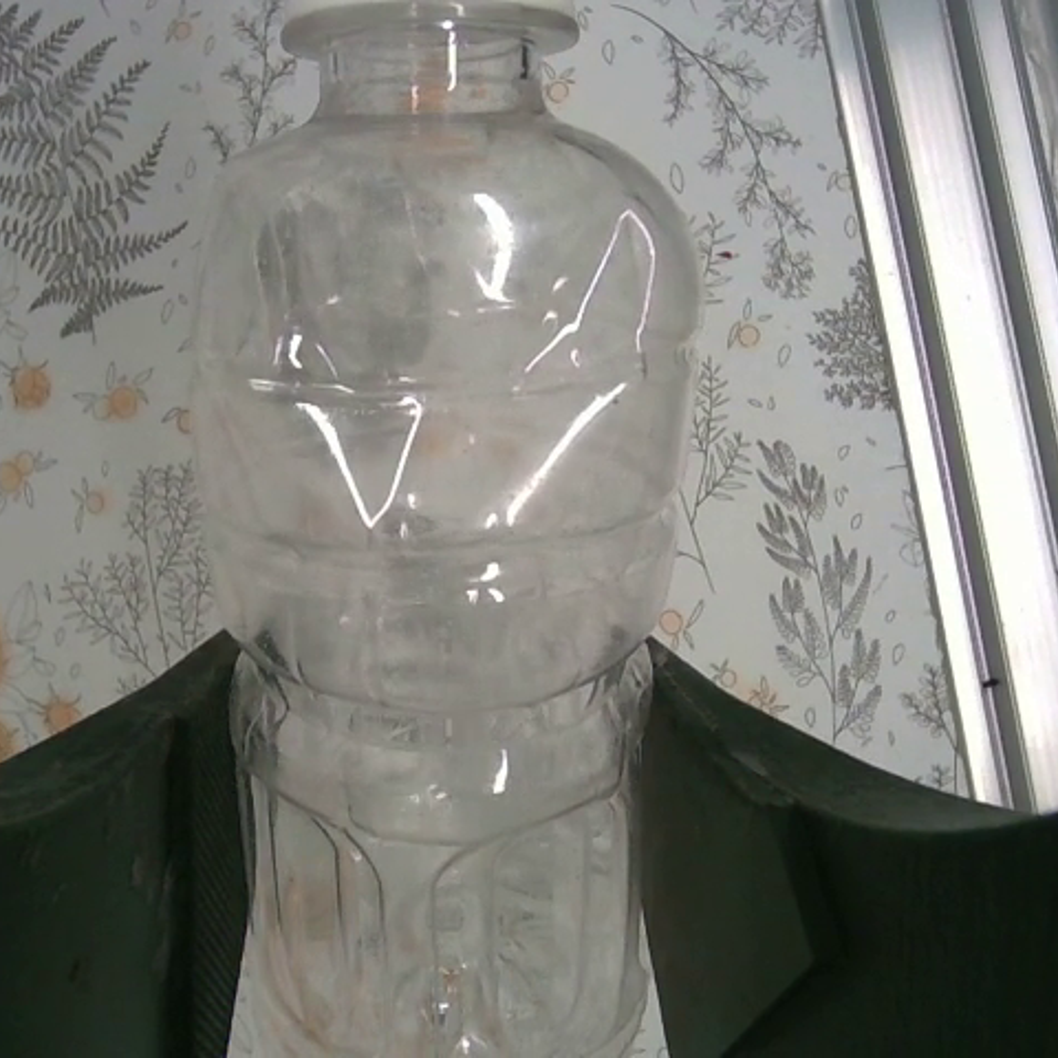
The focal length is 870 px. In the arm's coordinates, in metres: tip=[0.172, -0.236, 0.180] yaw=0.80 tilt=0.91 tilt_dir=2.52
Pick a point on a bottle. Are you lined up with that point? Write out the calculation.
Bottle: pixel (446, 325)
Spot straight below the gripper: (536, 592)
Offset right in the image ≈ 0.012 m (measured parallel to the ground, though from here the point appears left of the landing spot)
Offset up in the image ≈ 0.039 m
Image right, in the arm's axes = (cos(yaw), sin(yaw)) = (cos(0.80), sin(0.80)) = (0.697, 0.717)
Image up, in the arm's axes = (-sin(yaw), cos(yaw)) = (-0.717, 0.697)
Move = offset right × image right + offset up × image up = 0.012 × (0.697, 0.717) + 0.039 × (-0.717, 0.697) = (-0.020, 0.036) m
New position = tip + move = (0.172, -0.236) + (-0.020, 0.036) = (0.152, -0.200) m
Length of the move = √((-0.020)² + 0.036²) = 0.041 m
Lined up (within 0.02 m)? 0.041 ≥ 0.02, so no
